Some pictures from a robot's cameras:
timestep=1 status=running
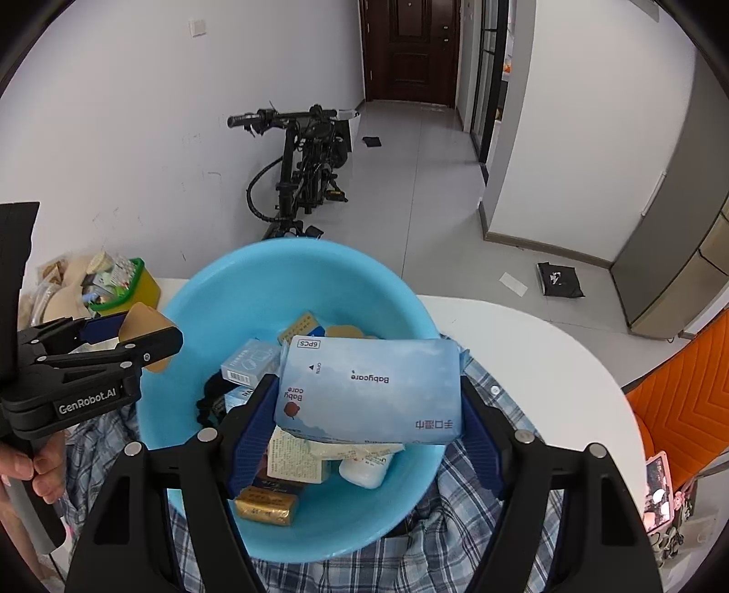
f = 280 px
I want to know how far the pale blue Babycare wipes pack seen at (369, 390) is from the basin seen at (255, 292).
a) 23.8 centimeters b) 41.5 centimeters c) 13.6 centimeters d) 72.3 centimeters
a
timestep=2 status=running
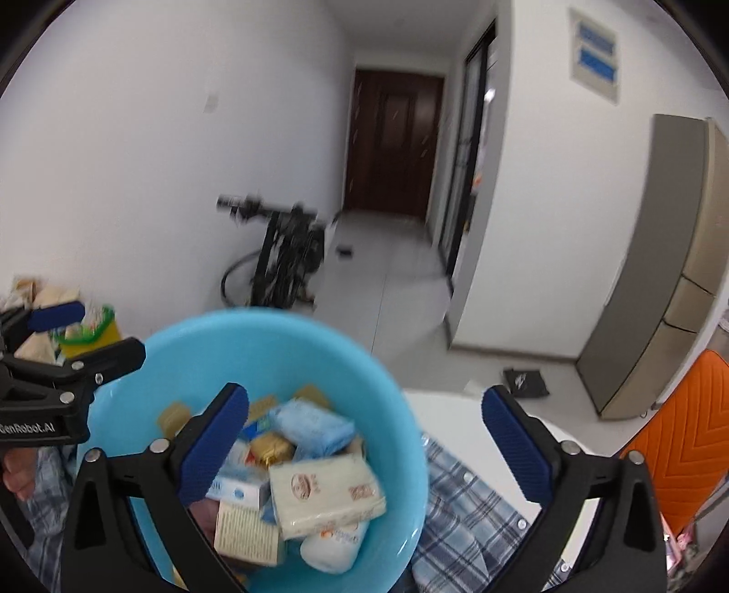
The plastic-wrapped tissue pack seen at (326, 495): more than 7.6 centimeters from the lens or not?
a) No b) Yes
b
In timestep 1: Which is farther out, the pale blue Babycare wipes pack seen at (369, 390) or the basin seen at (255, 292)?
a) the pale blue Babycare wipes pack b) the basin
b
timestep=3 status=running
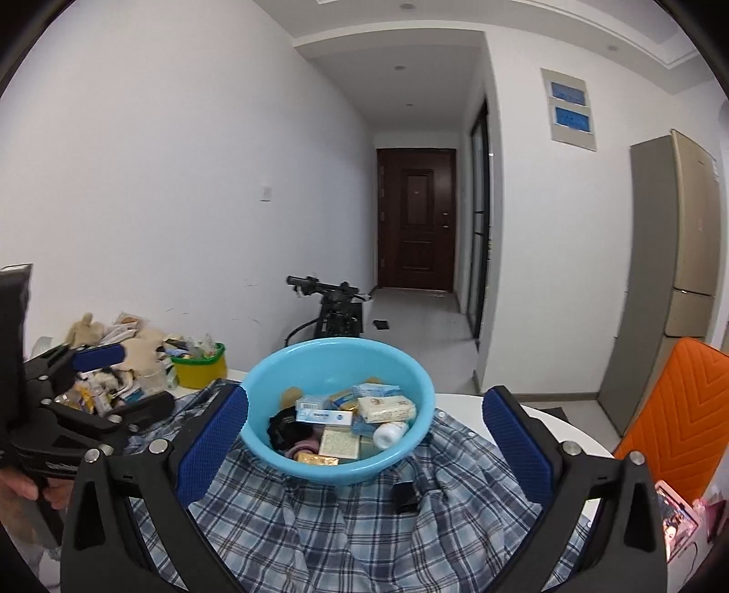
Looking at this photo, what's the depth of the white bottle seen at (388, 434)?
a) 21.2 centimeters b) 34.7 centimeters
b
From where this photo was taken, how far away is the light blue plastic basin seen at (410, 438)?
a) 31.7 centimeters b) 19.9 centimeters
a
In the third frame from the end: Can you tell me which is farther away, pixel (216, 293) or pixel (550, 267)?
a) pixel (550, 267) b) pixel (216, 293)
a
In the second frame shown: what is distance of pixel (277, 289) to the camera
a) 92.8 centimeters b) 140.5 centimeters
b
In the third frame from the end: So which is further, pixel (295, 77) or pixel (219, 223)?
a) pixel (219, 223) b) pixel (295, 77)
b
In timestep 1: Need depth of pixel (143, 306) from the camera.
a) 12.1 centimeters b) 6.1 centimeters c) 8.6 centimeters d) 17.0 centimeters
d
